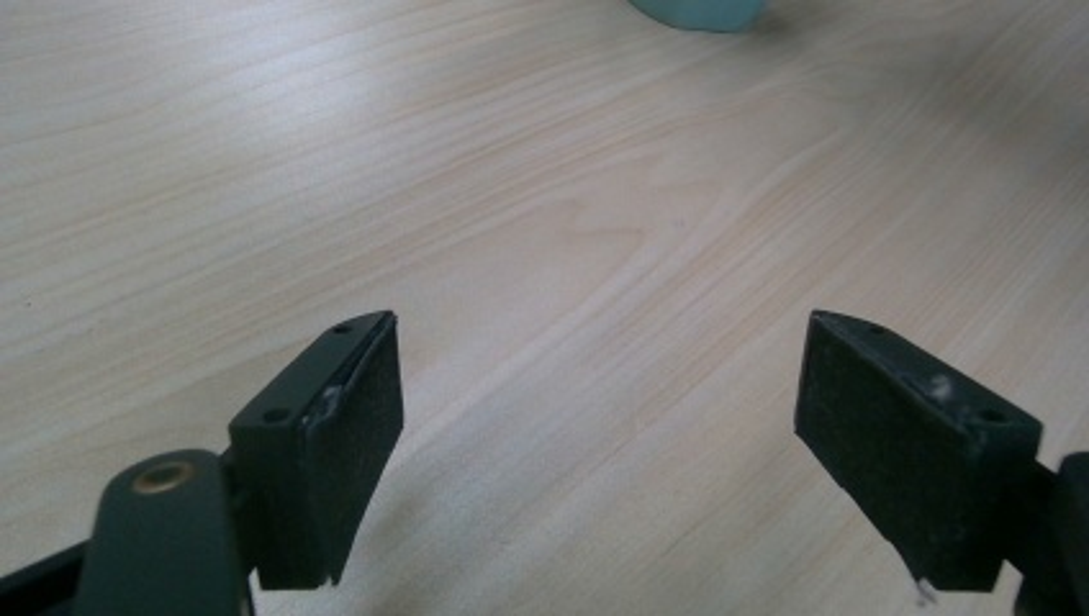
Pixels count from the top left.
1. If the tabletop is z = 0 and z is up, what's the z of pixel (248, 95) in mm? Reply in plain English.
Its height is 0 mm.
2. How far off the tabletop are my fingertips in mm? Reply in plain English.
The tips are 38 mm up.
